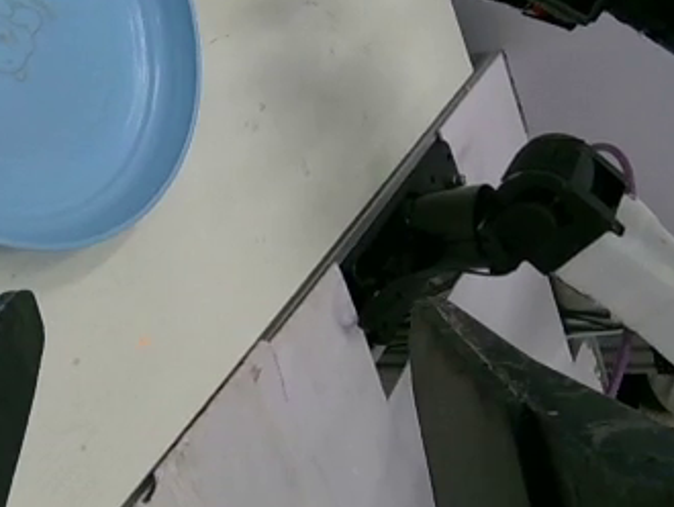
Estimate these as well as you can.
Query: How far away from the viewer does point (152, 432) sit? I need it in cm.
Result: Close to 38.3cm.
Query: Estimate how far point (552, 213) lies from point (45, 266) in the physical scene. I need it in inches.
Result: That's roughly 12.8in.
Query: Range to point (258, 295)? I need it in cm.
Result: About 46.3cm from the camera.
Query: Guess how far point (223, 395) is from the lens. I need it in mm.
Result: It's 429mm away.
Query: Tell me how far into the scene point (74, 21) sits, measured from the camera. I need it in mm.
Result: The camera is 362mm from point (74, 21).
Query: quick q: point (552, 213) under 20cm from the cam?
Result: No.
